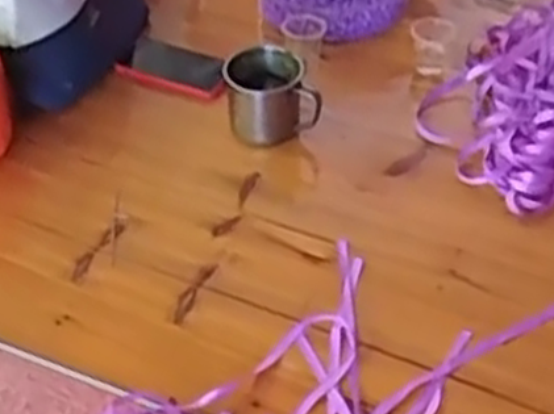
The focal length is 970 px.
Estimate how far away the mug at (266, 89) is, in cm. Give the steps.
Edge pixels: (271, 44), (271, 147)
Real span ≈ 11.4 cm
Apparent span = 147 - 44 = 103 px
Distance from the camera = focal length * real span / apparent span = 970 * 11.4 / 103 = 107.4 cm
